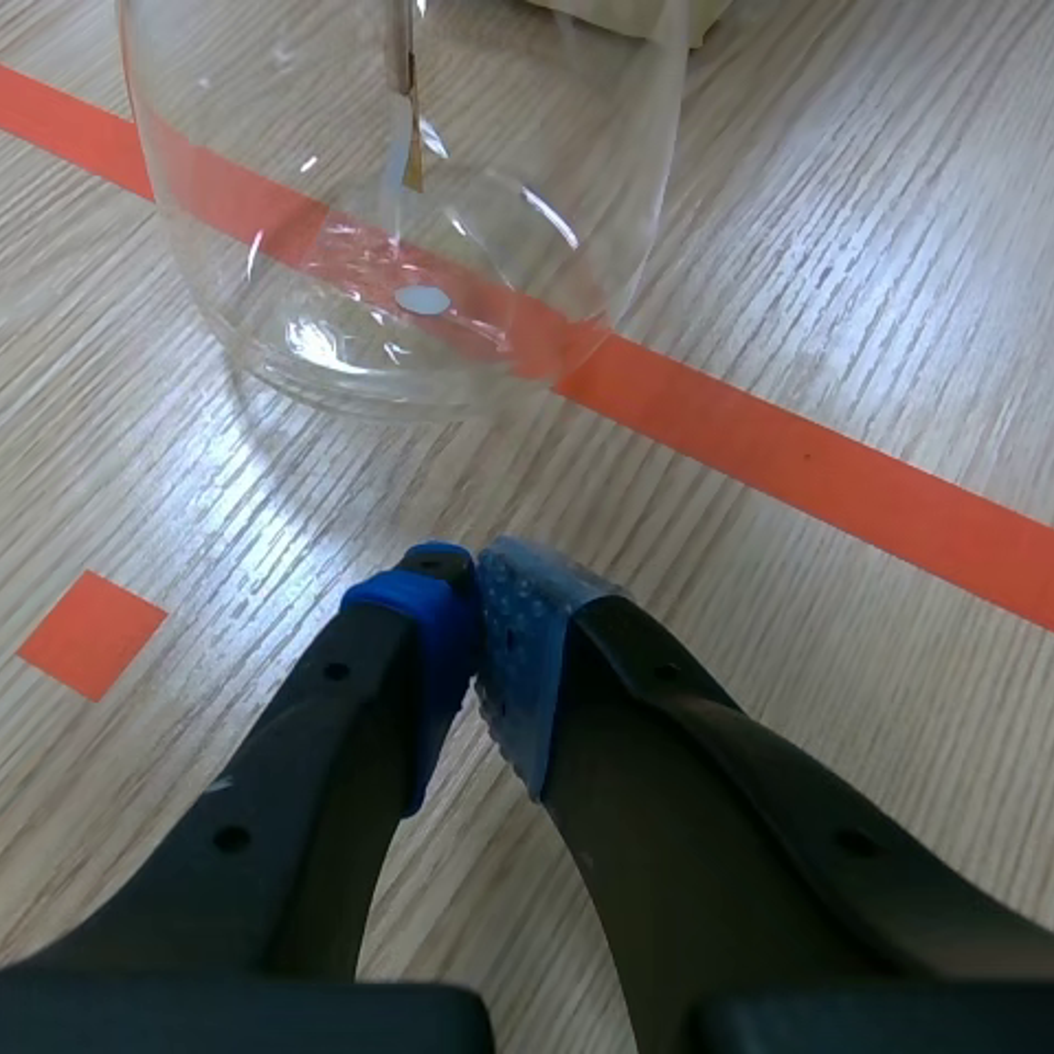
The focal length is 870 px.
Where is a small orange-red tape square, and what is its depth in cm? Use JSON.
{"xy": [99, 626], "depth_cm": 15.8}
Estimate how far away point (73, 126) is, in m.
0.230
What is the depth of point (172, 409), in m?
0.181
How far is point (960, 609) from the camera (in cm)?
14.7
